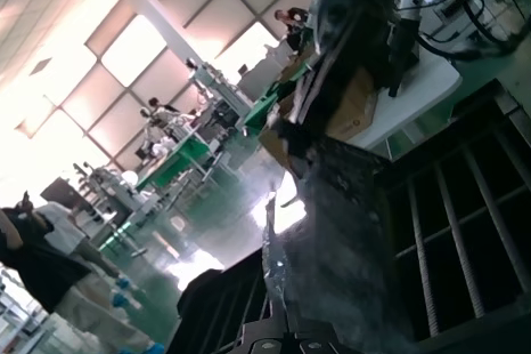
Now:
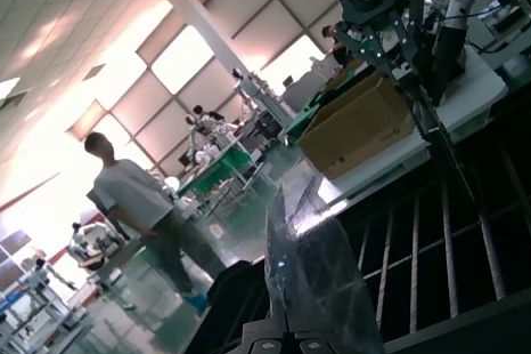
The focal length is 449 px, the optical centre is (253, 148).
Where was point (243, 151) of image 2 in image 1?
[201, 142]
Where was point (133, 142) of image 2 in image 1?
[87, 137]
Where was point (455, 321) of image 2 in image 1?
[438, 339]
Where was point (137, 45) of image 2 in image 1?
[85, 37]
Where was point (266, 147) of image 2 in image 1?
[223, 137]
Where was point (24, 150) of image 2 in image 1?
out of view
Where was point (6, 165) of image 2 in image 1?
out of view
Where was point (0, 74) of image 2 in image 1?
out of view
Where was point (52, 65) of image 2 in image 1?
out of view
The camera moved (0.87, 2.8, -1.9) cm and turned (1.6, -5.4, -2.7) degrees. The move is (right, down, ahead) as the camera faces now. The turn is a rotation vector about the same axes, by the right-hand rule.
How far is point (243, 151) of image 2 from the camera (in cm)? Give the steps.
Match in image 1: (201, 142)
Lens distortion: small
Without the rotation = (201, 142) rotated by (-1.6, 5.4, 2.7) degrees = (244, 153)
Shift in y = 153 - 151 = 2 px, too small to triangulate
Depth by eye ≈ 682.6 cm
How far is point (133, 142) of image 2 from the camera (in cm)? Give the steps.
Match in image 1: (87, 137)
Lens distortion: small
Without the rotation = (87, 137) rotated by (-1.6, 5.4, 2.7) degrees = (134, 143)
Shift in x = 134 - 133 = 1 px, too small to triangulate
Depth by eye ≈ 816.6 cm
